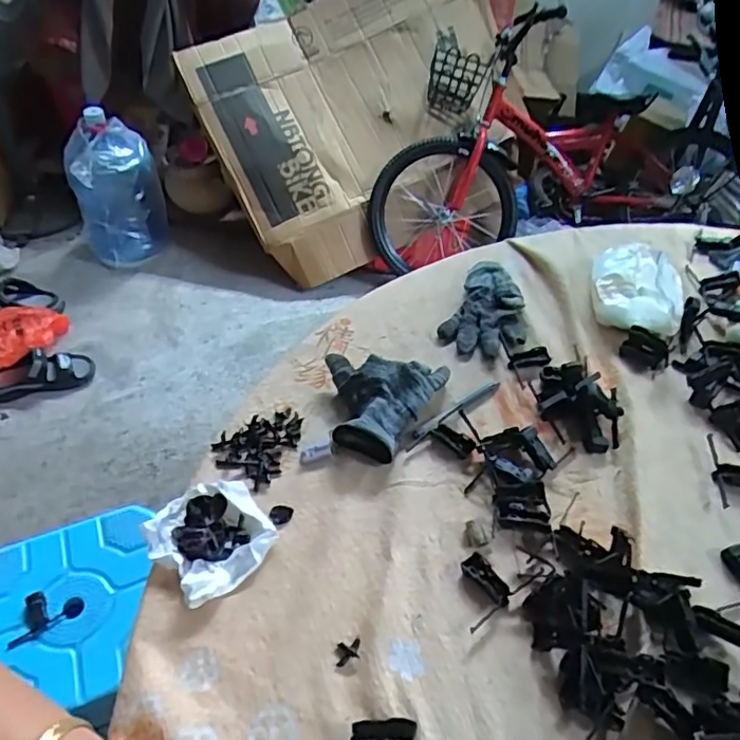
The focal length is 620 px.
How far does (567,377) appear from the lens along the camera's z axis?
65.9 cm

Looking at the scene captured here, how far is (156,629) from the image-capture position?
1.682 ft

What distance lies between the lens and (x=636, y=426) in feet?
2.13

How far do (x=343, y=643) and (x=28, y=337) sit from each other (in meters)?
1.76

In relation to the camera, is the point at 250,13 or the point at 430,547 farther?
the point at 250,13

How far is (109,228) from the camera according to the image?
2.32 metres

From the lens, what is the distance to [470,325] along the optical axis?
755 millimetres

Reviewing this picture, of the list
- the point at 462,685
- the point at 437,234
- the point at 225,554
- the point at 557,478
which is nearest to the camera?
the point at 462,685

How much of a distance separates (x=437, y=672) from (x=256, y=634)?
150 mm

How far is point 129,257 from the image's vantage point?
7.834 ft

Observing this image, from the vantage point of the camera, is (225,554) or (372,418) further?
(372,418)

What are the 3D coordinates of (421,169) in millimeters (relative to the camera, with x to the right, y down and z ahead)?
(183, -716, 2206)

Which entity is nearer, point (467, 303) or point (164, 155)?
point (467, 303)

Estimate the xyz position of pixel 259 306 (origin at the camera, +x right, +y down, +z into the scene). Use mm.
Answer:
(-394, -228, 2200)

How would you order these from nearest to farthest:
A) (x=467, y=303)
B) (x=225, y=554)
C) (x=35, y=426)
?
(x=225, y=554) → (x=467, y=303) → (x=35, y=426)

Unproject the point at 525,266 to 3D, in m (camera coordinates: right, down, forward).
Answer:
(0.214, -0.141, 0.845)

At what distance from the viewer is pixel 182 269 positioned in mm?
2291

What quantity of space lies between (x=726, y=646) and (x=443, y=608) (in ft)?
0.74

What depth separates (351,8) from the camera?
227.0cm

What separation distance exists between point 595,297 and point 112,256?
2.04 metres

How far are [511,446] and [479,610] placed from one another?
0.18m

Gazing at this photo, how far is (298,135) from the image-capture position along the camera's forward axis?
216.8 centimetres

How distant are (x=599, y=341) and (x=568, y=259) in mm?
179
